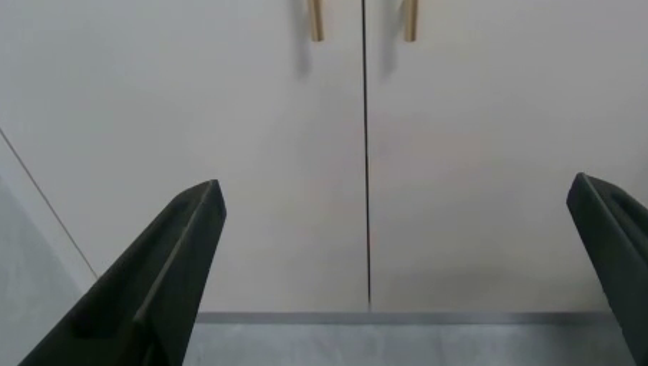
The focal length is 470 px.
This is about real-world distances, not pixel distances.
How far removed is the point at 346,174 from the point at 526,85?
0.660 feet

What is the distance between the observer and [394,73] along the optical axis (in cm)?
42.6

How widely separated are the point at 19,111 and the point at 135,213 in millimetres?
154

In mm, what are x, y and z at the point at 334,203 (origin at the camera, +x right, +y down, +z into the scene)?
(12, 23, 535)

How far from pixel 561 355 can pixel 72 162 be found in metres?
0.74

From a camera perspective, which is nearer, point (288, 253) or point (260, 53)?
point (260, 53)

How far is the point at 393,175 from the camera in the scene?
19.82 inches

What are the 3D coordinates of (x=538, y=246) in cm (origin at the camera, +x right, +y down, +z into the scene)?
(27.1, 7.9, 56.4)

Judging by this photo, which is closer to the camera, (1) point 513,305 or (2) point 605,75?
(2) point 605,75

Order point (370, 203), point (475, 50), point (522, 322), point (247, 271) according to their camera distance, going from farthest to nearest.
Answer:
point (522, 322) → point (247, 271) → point (370, 203) → point (475, 50)

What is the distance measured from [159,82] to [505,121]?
332 mm

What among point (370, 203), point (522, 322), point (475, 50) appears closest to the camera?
point (475, 50)

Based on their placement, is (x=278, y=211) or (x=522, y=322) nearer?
(x=278, y=211)

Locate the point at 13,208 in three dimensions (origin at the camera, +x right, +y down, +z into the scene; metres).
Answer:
(-0.367, 0.032, 0.576)

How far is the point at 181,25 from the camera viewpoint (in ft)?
1.35

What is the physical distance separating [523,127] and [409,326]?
1.438ft

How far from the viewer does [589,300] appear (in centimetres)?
63.2

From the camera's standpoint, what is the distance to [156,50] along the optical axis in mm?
430

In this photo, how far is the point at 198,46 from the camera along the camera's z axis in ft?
1.39

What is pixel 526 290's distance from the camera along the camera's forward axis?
0.62m

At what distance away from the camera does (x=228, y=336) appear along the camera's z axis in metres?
0.78

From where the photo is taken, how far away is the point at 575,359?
69.9cm

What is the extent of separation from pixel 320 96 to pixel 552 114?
22.7cm
